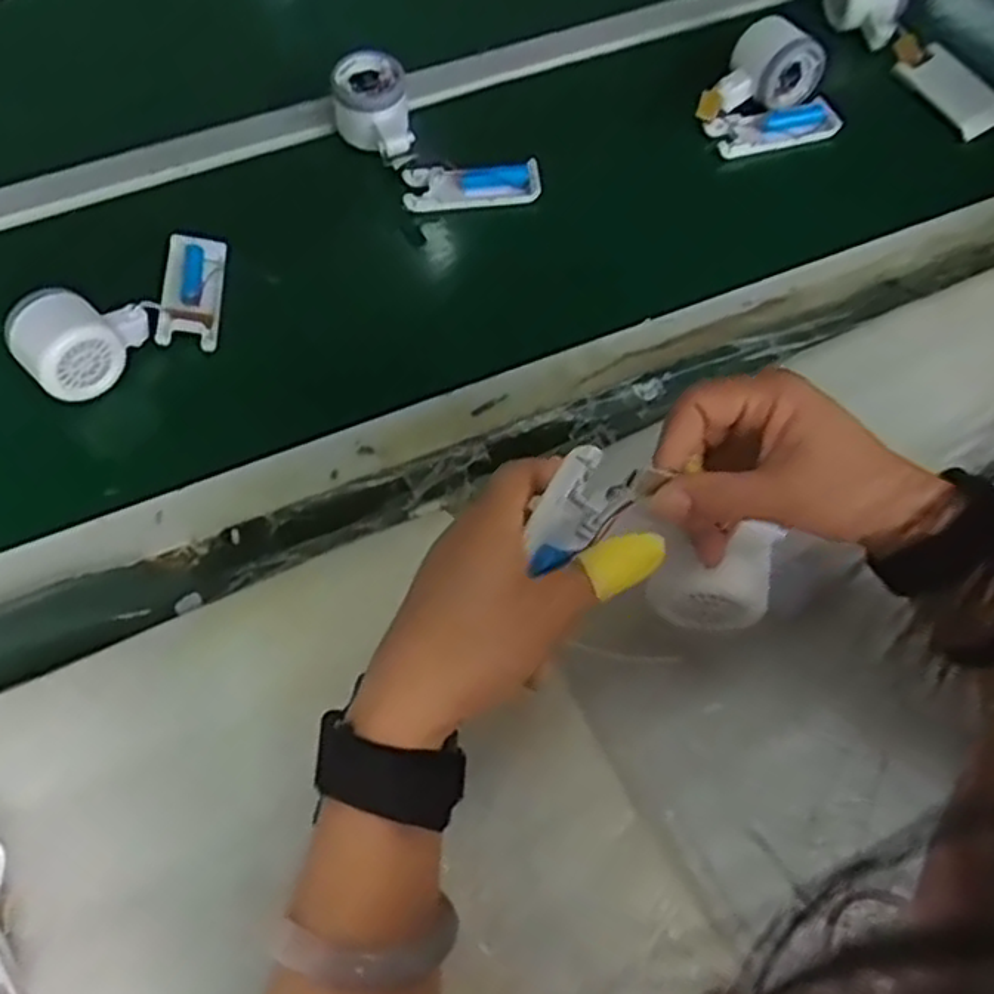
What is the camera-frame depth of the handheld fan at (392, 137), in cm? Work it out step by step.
Edge pixels: (337, 62), (534, 202)
True size across the view ≈ 19.0 cm
Size in pixels = √((534 - 337)² + (202 - 62)²) = 242 px
Focal length ≈ 910 px
Distance from the camera = focal length · true size / size in pixels = 910 · 19.0 / 242 = 71.4 cm
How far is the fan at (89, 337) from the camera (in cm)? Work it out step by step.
Edge pixels: (4, 342), (227, 252)
True size across the view ≈ 16.6 cm
Size in pixels = √((227 - 4)² + (342 - 252)²) = 240 px
Distance from the camera = focal length · true size / size in pixels = 910 · 16.6 / 240 = 62.9 cm
